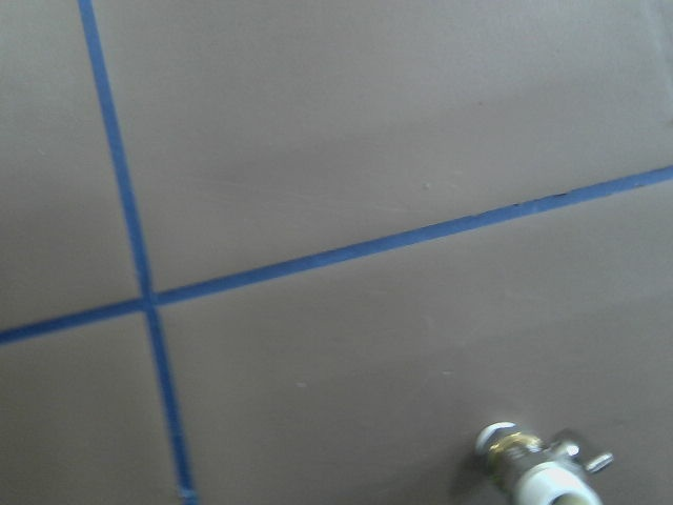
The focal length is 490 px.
pixel column 462, row 403 camera depth	33.7 cm
pixel column 21, row 479 depth	33.0 cm
pixel column 373, row 330 depth (from camera)	34.0 cm
estimated 3D distance, pixel column 373, row 330 to pixel column 531, row 214	13.9 cm
spatial distance pixel column 21, row 479 to pixel column 462, row 403	30.5 cm
pixel column 188, row 458 distance from viewpoint	33.2 cm
